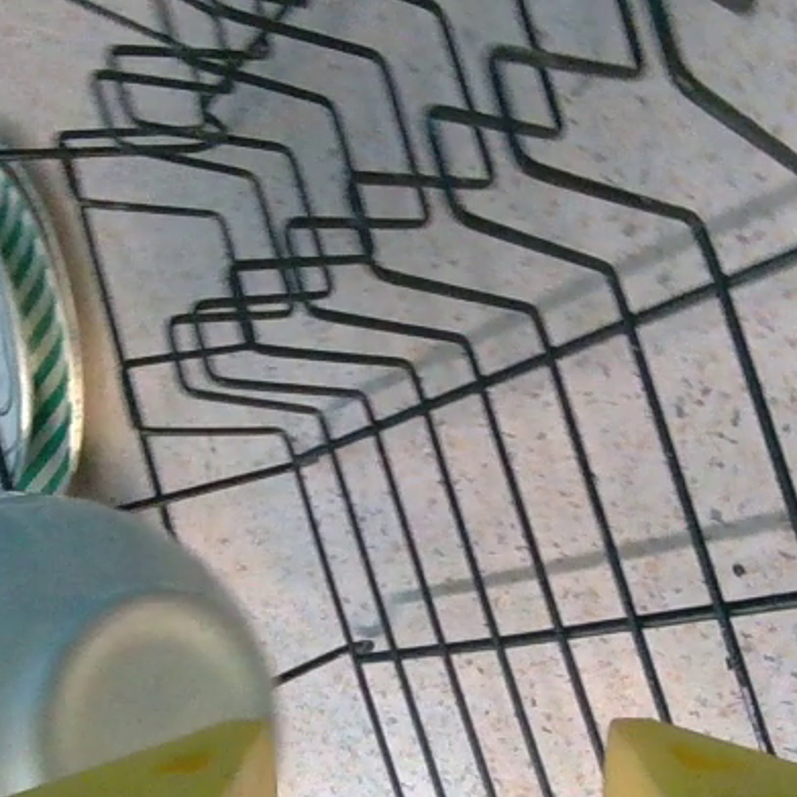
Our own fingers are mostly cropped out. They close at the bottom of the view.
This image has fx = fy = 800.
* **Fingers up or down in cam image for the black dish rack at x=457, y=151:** Up
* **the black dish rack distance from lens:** 26.0 cm
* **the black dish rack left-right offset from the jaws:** Right: 0.8 cm
